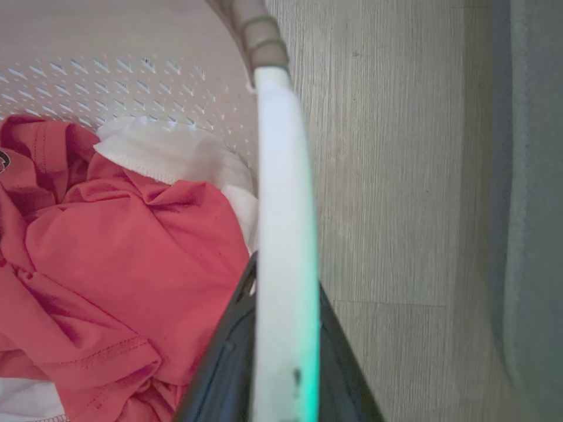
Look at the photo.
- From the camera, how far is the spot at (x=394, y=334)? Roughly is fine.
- 0.28 meters
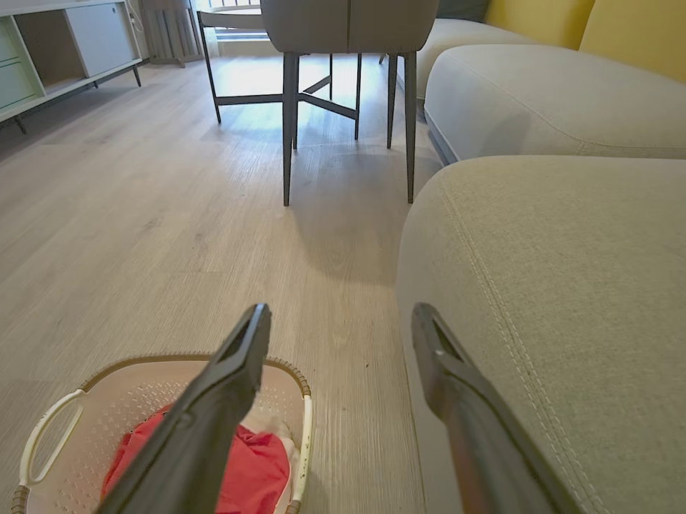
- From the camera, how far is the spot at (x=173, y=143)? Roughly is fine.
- 1.48 meters
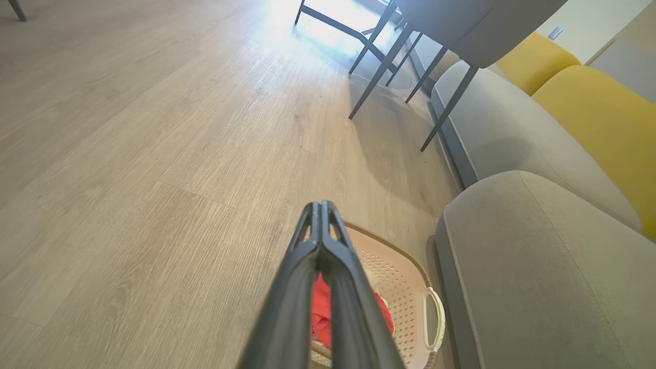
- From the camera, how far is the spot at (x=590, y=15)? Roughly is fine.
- 1.91 meters
